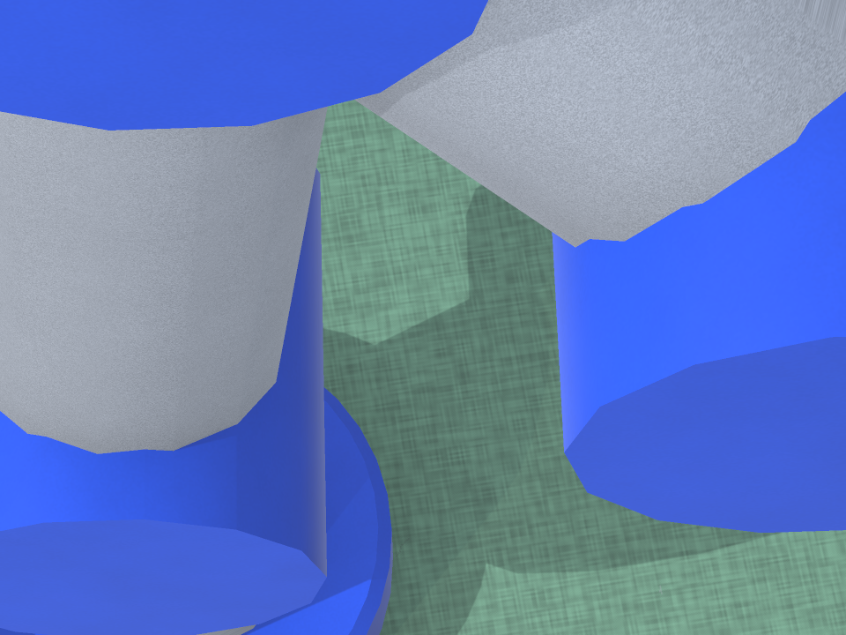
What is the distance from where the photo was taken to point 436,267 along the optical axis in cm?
84.4

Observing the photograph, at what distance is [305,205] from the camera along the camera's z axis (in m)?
0.526

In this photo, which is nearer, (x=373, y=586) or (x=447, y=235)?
(x=373, y=586)

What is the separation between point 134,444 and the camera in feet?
1.933

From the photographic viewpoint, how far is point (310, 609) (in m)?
0.764

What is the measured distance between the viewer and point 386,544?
0.774 metres

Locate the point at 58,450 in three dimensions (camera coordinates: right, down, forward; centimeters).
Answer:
(-8.4, 3.0, 59.3)

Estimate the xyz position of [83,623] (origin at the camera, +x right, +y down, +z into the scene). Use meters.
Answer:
(-0.087, 0.079, 0.664)

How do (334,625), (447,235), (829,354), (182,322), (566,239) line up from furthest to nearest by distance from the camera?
(447,235) → (334,625) → (182,322) → (566,239) → (829,354)

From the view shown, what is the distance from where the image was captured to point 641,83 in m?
0.401

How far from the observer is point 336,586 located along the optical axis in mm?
767

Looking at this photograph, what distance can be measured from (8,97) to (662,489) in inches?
5.65

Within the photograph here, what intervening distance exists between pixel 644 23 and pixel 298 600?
288 mm

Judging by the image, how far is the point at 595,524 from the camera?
2.660ft

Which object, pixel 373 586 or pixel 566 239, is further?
pixel 373 586

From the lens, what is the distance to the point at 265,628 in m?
0.762

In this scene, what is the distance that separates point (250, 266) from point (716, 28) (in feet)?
0.479

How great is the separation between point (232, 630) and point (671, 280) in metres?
0.361

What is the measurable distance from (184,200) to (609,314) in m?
0.088

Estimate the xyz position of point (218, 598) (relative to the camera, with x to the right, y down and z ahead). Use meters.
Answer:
(-0.051, 0.070, 0.646)

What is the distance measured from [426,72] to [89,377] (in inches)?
6.91

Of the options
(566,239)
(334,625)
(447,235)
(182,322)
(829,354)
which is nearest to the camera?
(829,354)

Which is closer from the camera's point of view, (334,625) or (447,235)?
(334,625)
